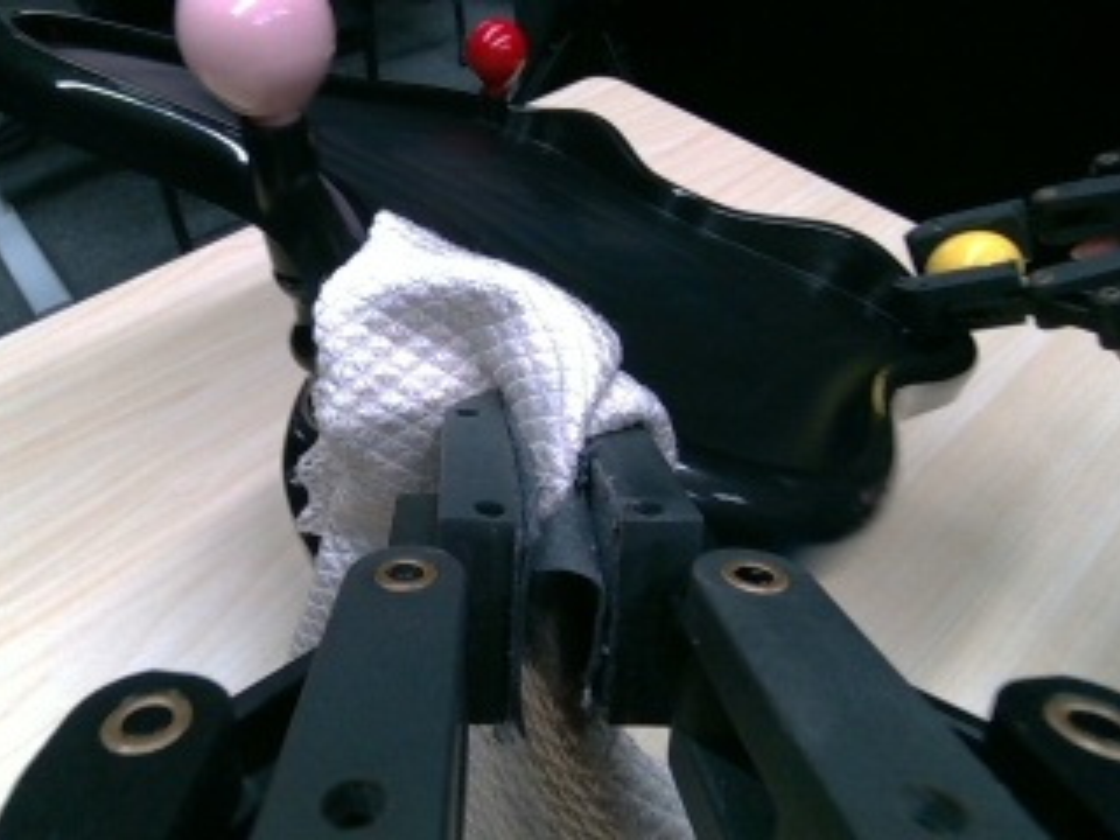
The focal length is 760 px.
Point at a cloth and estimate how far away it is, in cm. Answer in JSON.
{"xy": [456, 358], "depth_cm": 11.7}
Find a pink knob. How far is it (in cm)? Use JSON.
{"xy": [257, 50], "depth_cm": 15.0}
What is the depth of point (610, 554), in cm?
8.1
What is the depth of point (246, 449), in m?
0.40
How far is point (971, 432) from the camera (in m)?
0.41
